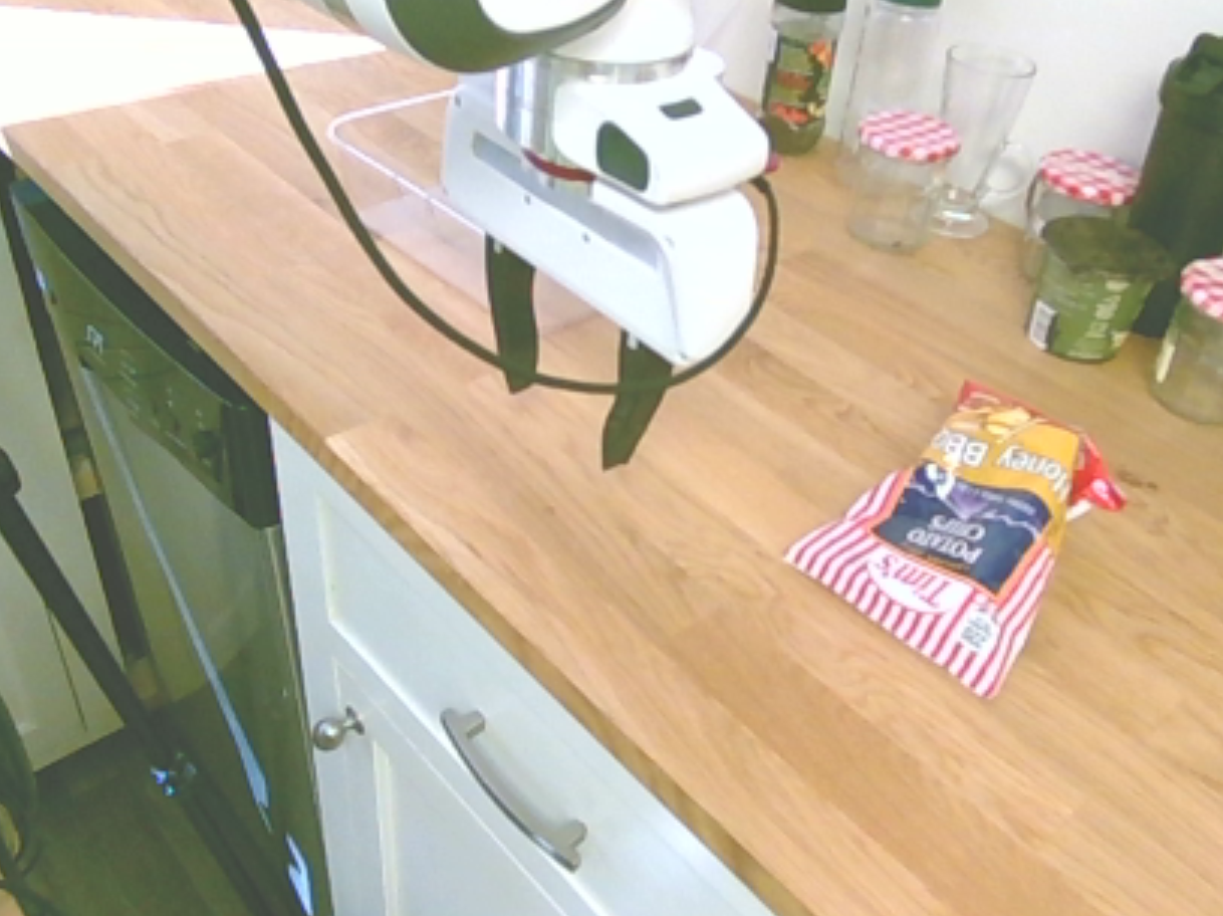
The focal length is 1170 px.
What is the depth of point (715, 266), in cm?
50.6
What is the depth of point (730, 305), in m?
0.524
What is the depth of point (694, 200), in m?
0.499
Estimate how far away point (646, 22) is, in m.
0.484
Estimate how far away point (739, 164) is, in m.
0.497
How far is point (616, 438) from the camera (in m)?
0.603
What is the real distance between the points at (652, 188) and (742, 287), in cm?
6.7
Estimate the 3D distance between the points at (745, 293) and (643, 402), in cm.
9.2
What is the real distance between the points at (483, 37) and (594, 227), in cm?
14.3
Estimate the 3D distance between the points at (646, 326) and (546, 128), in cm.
9.9
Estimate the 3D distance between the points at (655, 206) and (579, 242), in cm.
7.2
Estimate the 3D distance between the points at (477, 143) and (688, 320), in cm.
16.7
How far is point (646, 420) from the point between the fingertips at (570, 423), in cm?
6.1
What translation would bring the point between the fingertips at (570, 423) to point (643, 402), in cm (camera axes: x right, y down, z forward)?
4.1, -1.0, -5.8
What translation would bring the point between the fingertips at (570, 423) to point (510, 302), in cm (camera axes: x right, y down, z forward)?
-3.1, -6.5, -1.8
